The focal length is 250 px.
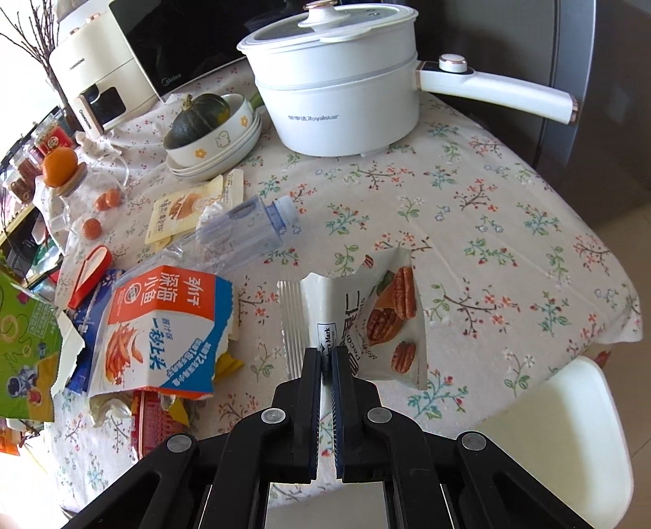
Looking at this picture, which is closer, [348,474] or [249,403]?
[348,474]

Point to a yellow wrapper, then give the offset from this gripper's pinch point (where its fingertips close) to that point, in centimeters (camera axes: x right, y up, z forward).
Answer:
(183, 212), offset (-20.2, 12.2, 24.0)

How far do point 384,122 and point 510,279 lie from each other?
236mm

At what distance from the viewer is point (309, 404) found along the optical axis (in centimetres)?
8.2

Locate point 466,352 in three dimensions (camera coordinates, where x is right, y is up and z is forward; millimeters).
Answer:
(114, -65, 211)

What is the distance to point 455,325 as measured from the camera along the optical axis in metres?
0.23

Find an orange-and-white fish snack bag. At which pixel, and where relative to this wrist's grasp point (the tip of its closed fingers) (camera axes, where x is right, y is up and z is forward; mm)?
[163,326], offset (-138, -8, 85)

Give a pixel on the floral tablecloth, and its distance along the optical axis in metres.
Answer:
(468,228), 0.273 metres

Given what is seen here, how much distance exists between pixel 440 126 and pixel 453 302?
29.1 cm

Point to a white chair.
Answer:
(562, 440)

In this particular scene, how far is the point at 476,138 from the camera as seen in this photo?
346 mm

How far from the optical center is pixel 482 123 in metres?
0.51

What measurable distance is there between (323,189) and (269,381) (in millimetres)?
232

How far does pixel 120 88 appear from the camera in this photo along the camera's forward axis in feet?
1.40

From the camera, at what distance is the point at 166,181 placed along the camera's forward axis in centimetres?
47.3

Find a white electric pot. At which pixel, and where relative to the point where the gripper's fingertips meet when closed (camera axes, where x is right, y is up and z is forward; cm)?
(338, 90), offset (1.2, 23.8, 14.7)

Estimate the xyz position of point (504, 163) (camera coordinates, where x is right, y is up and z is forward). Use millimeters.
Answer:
(234, 143, 310)

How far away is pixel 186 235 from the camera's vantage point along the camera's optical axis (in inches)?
13.80

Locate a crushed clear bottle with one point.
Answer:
(240,232)

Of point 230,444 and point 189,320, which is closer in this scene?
point 230,444

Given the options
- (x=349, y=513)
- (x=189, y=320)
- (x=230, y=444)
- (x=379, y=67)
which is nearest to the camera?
(x=230, y=444)

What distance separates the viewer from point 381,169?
348mm

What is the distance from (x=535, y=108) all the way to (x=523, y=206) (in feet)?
0.42
